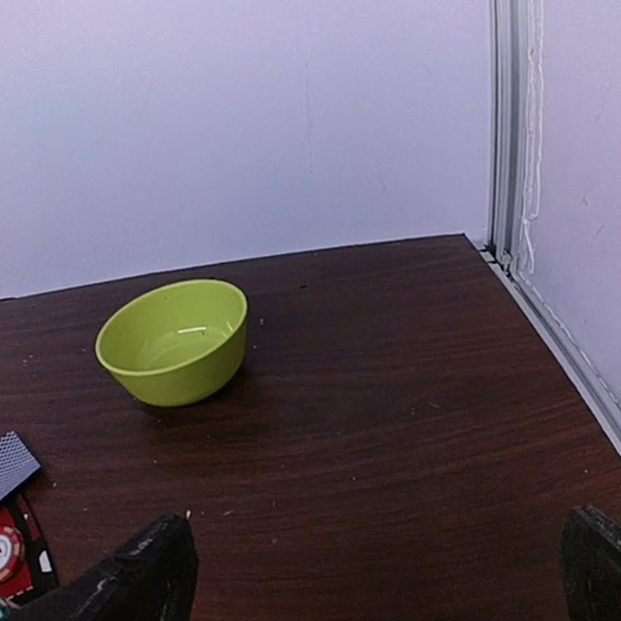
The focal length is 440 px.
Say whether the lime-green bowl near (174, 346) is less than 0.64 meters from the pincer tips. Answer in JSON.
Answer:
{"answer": true}
